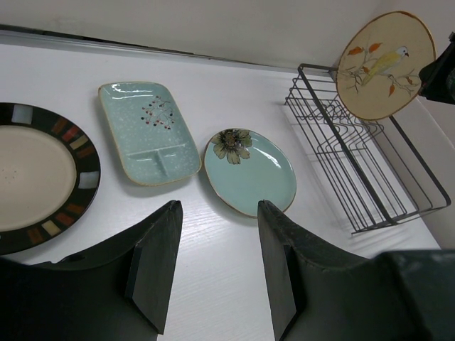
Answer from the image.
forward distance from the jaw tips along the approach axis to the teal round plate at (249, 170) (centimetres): 27
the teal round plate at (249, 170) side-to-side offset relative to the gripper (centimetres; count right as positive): 5
